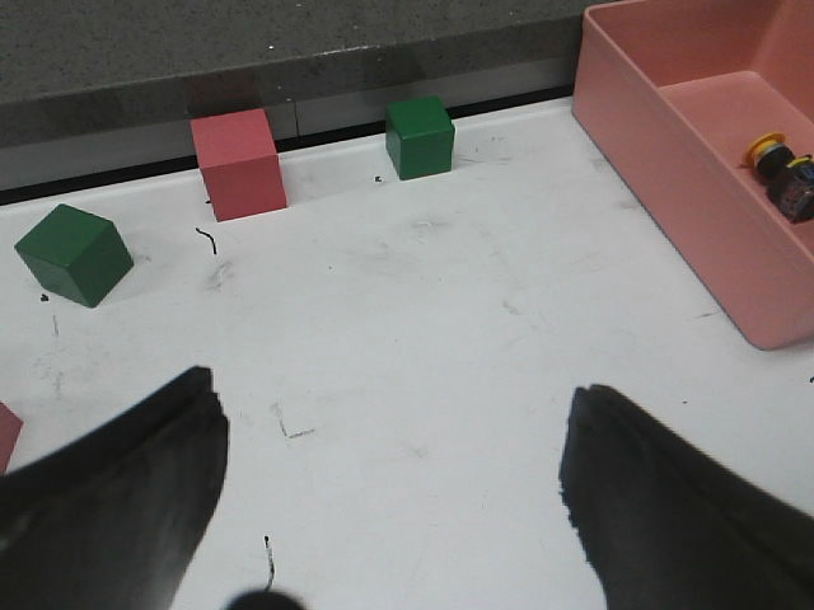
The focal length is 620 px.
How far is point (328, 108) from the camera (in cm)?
54.9
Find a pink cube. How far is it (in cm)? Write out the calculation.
Location: (235, 149)
Opposite edges: (229, 115), (249, 214)
Size in the image = √((249 − 229)² + (214 − 115)²) = 101 px
Real size ≈ 8.1 cm
Depth = focal length × real size / size in the image = 620 × 8.1 / 101 = 49.7 cm
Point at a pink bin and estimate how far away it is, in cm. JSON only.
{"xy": [684, 79], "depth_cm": 63.8}
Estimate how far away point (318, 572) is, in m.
0.349
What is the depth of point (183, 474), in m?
0.094
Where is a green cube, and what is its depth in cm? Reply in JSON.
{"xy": [74, 253], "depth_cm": 42.9}
